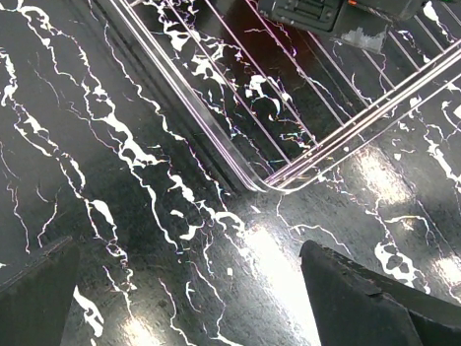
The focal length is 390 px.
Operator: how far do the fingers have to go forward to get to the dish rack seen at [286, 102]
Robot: approximately 22 centimetres
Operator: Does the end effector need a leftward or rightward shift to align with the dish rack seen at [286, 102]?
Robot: right
